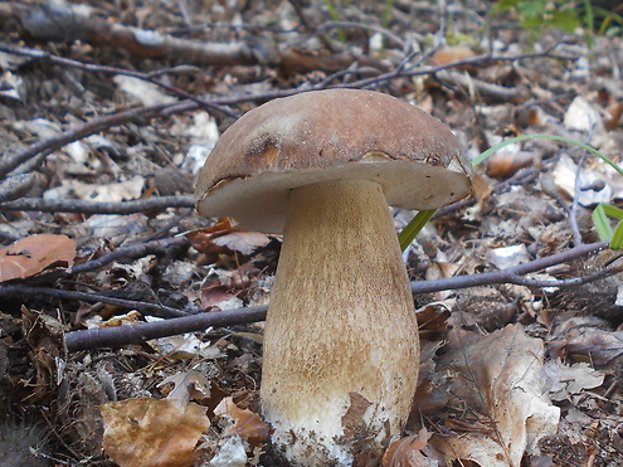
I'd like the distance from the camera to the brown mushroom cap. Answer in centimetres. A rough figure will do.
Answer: It's roughly 18 centimeters from the lens.
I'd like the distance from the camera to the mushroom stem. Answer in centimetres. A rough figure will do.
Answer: It's roughly 22 centimeters from the lens.
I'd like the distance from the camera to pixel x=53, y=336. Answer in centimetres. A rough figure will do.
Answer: It's roughly 21 centimeters from the lens.
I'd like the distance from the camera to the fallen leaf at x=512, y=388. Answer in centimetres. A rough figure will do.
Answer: It's roughly 23 centimeters from the lens.
